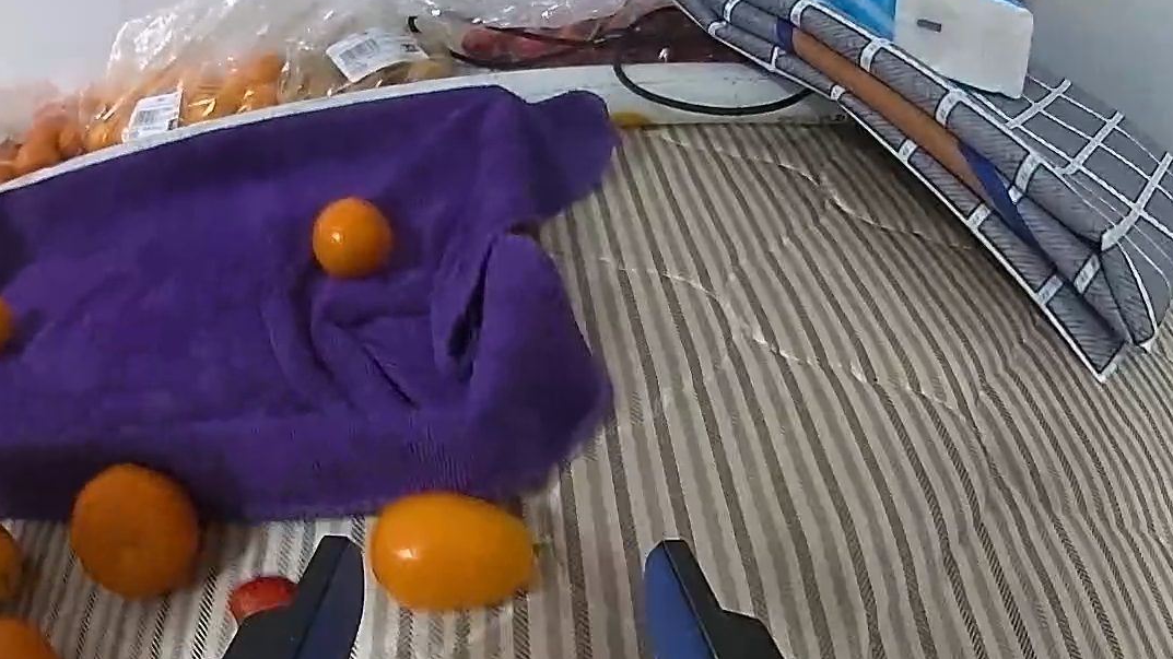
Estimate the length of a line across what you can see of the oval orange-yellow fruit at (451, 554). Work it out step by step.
Real size ≈ 3.0 cm
Endpoints: (451, 493), (451, 609)
Size in pixels = 609 − 493 = 116 px
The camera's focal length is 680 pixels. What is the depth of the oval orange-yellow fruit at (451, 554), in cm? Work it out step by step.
Depth = focal length × real size / size in pixels = 680 × 3.0 / 116 = 17.6 cm
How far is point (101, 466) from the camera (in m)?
0.186
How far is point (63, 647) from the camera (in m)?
0.175
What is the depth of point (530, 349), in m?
0.192
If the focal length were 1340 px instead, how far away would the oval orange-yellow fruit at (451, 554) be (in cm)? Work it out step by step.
Depth = focal length × real size / size in pixels = 1340 × 3.0 / 116 = 34.7 cm
